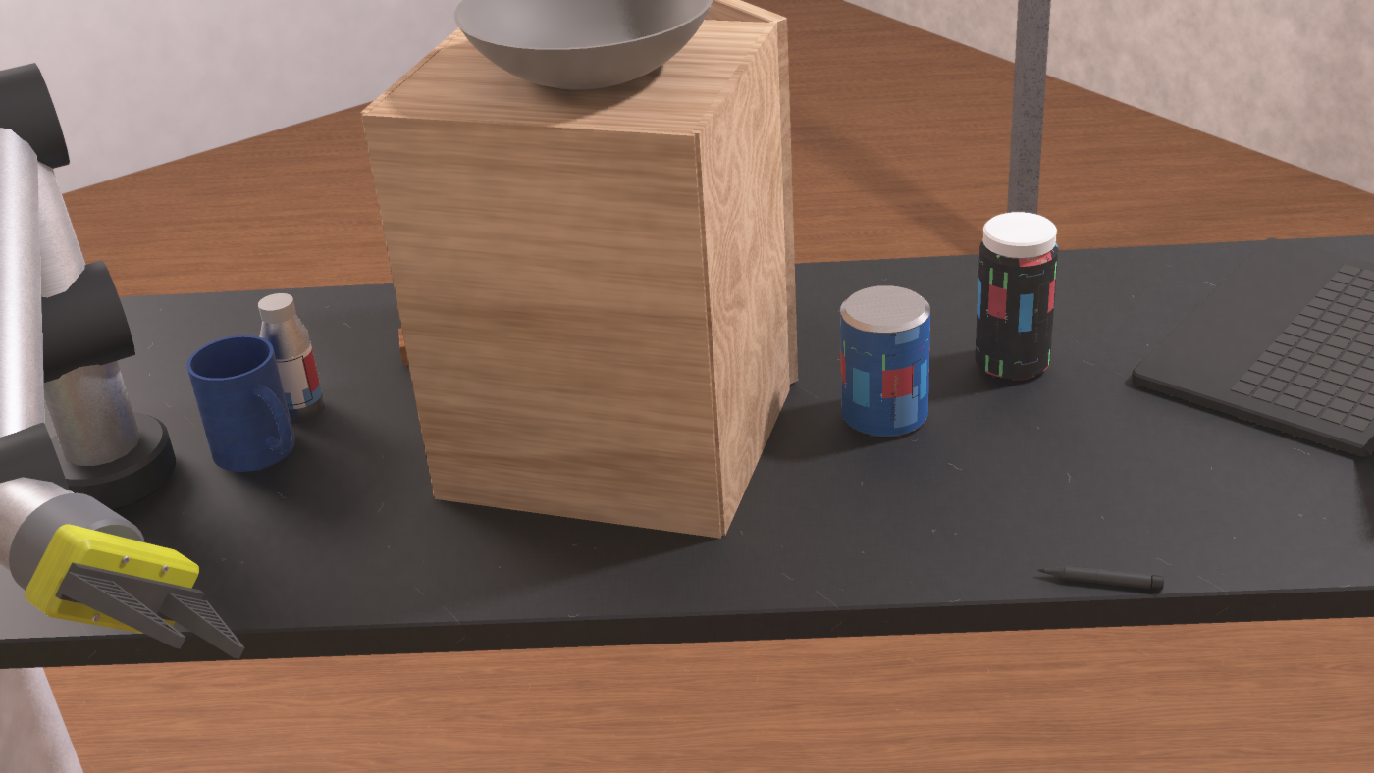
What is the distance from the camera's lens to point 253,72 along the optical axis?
14.060 feet

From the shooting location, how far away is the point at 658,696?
2.392 metres

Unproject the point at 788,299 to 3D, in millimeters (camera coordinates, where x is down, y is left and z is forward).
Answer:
(-75, -88, 1341)

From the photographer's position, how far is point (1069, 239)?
354.5cm

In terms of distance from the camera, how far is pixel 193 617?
0.983 m

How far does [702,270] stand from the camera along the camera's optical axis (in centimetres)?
108.5

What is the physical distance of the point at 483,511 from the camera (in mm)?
1262

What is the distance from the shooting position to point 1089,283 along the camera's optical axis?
1.510 m

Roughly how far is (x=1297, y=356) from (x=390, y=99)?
0.802 m

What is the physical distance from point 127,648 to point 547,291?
0.416m

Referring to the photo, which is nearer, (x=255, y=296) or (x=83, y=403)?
(x=83, y=403)

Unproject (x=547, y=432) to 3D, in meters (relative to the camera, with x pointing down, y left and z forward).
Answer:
(0.035, 0.108, 1.207)

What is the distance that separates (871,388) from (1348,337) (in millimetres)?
444

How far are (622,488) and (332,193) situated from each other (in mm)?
2983

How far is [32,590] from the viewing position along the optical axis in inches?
37.20

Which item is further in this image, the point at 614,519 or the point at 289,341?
the point at 289,341

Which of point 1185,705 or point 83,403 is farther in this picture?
point 1185,705
